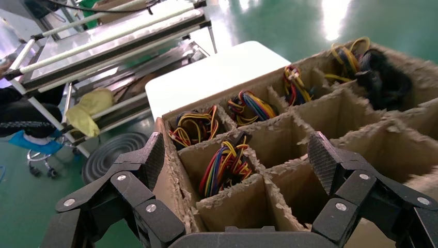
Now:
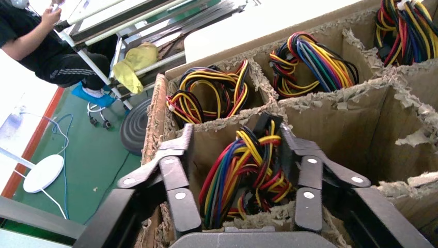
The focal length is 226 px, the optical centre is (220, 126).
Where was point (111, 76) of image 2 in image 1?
[63, 121]
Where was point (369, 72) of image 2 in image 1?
[282, 109]
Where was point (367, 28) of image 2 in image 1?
[280, 85]
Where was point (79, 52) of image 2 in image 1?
[30, 99]
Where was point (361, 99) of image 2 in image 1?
[279, 124]
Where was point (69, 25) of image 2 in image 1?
[21, 73]
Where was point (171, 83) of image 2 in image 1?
[166, 122]
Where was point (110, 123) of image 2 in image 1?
[56, 171]
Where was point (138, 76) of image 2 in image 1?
[94, 119]
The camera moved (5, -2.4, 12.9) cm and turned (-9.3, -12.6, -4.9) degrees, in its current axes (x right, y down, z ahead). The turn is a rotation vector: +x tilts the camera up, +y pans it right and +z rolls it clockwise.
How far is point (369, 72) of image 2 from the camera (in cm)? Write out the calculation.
Match in image 1: (282, 109)
Lens distortion: small
Corrected for the turn = (282, 109) rotated by (9.3, 12.6, 4.9) degrees = (345, 76)
Parallax in x = 345 - 369 = -24 px
Pixels from centre = 345 - 220 = 125 px
Depth = (focal length * move right - pixels from centre * move ahead) / parallax = (226 * 5 - 125 * 12.9) / (-24) = (1130 - 1612.5) / (-24) = -482.5 / (-24) = 20.1 cm
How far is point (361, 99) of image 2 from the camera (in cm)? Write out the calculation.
Match in image 1: (279, 124)
Lens distortion: small
Corrected for the turn = (279, 124) rotated by (9.3, 12.6, 4.9) degrees = (339, 93)
Parallax in x = 339 - 361 = -22 px
Pixels from centre = 339 - 220 = 119 px
Depth = (focal length * move right - pixels from centre * move ahead) / parallax = (226 * 5 - 119 * 12.9) / (-22) = (1130 - 1535.1) / (-22) = -405.1 / (-22) = 18.4 cm
